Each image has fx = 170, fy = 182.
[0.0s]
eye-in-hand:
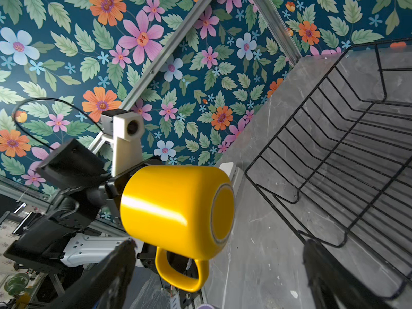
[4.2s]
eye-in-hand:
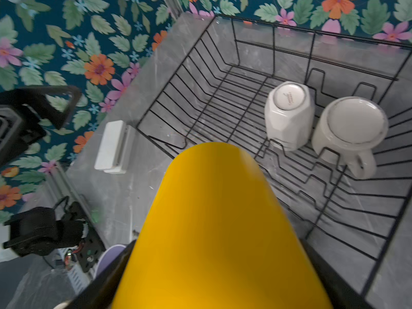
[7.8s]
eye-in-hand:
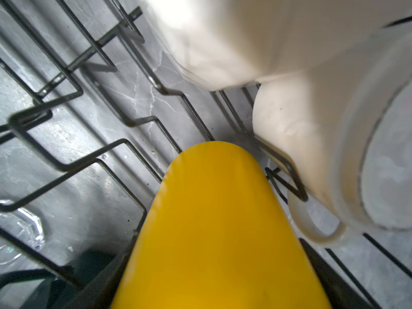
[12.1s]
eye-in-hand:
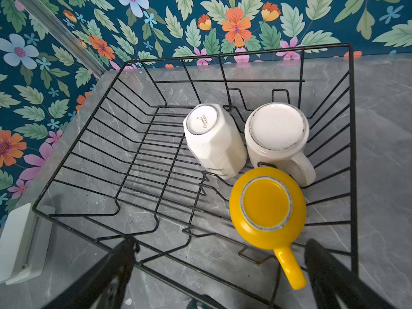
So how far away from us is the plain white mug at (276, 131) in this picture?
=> 21.8 cm.
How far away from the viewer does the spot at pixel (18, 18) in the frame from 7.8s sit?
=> 12.2 cm.
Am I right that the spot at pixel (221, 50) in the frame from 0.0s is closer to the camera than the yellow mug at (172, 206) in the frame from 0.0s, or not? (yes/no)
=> No.
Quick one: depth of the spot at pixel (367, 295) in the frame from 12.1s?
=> 5.8 cm.
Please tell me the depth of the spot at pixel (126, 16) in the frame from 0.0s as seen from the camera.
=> 55.0 cm.
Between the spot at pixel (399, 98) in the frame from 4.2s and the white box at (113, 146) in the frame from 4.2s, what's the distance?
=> 67.3 cm.
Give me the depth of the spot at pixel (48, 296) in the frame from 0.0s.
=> 282.3 cm.
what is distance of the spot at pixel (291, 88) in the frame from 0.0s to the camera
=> 59.9 cm.
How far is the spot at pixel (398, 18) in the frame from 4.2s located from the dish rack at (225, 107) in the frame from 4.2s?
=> 38.8 cm.
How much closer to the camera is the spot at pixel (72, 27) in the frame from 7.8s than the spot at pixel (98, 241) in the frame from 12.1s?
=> 11.5 cm.
